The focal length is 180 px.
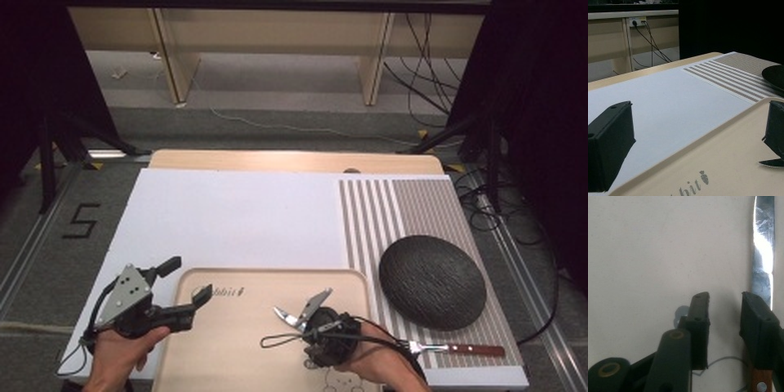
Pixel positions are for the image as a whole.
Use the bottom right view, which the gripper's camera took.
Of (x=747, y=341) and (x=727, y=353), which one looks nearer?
(x=747, y=341)

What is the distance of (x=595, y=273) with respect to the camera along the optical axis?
0.130 m

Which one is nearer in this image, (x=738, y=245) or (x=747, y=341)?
(x=747, y=341)

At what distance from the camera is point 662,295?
0.402 feet

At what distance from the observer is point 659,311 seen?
12.2cm

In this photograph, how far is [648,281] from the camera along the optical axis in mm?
124

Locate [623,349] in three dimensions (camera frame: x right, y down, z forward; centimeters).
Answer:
(-4.1, 3.7, 12.5)

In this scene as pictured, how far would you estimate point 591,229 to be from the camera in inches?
5.19

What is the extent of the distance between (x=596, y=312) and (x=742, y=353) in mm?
102

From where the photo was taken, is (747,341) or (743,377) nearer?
(747,341)

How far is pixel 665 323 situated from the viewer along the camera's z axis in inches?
4.77

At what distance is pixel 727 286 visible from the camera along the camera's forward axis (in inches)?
4.57

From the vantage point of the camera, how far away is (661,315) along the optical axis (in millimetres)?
122

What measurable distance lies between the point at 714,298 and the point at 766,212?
0.225ft

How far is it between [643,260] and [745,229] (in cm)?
7.2

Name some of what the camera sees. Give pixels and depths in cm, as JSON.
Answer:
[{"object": "wooden-handled knife", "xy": [762, 257], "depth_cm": 11.3}]

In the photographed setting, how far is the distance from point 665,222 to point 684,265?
0.033m

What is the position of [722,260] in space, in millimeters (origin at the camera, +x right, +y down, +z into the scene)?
(25, -23, 118)
